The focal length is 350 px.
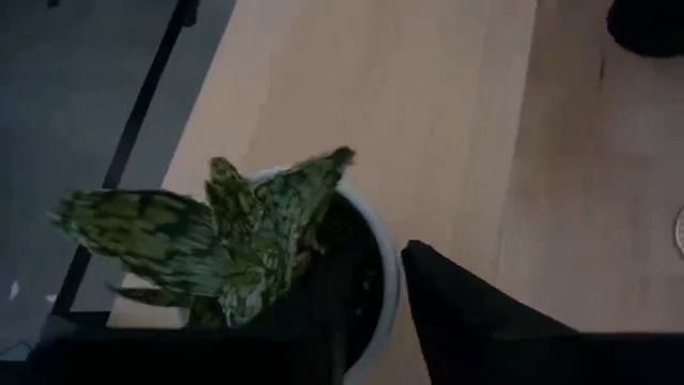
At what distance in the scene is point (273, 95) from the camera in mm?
214

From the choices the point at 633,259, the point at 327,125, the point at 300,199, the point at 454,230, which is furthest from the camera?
the point at 633,259

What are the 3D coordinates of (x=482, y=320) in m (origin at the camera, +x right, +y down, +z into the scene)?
(0.024, 0.022, 0.060)

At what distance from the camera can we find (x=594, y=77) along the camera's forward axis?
326 mm

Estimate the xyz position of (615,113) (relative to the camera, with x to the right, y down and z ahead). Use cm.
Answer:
(24.7, -7.5, 31.3)

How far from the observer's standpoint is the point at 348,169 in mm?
195

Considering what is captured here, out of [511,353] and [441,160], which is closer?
[511,353]

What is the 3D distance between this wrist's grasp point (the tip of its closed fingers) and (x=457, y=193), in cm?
8.8

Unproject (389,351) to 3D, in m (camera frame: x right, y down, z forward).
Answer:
(0.021, 0.074, 0.163)

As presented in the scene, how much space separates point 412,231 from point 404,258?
0.08 m

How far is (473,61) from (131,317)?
240 mm

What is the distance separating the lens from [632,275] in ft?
0.91

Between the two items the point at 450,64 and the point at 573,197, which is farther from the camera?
the point at 573,197

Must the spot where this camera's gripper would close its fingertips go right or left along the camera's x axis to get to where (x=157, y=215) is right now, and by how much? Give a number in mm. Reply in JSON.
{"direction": "left", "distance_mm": 63}

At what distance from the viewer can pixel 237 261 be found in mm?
100

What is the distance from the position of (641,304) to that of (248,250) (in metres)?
0.32

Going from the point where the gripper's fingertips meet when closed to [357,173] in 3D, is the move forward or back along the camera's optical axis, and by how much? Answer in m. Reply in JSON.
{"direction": "forward", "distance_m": 0.084}

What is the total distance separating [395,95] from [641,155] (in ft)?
0.82

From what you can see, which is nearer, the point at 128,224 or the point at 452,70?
the point at 128,224

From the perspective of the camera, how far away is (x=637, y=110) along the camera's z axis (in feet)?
1.02

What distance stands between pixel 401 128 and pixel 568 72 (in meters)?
0.24

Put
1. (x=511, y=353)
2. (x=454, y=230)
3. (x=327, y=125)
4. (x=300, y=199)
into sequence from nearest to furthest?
1. (x=511, y=353)
2. (x=300, y=199)
3. (x=454, y=230)
4. (x=327, y=125)

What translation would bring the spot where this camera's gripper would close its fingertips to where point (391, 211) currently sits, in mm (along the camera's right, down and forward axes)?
(15, -11, 74)

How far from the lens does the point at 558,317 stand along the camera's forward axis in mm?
278

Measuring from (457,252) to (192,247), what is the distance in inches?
4.84

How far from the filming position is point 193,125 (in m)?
0.22

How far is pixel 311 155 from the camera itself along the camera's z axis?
0.20m
